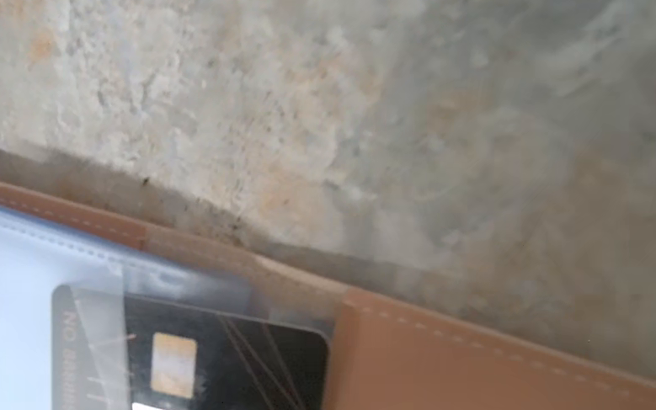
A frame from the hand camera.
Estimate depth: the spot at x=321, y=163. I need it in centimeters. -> The depth is 10.9 cm.
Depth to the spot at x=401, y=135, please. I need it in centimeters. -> About 10.6 cm.
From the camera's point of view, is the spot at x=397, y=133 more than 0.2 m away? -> no
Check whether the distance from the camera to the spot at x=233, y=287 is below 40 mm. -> no
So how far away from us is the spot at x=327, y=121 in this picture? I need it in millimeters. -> Around 109 mm.
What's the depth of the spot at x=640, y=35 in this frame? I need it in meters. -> Around 0.099 m.
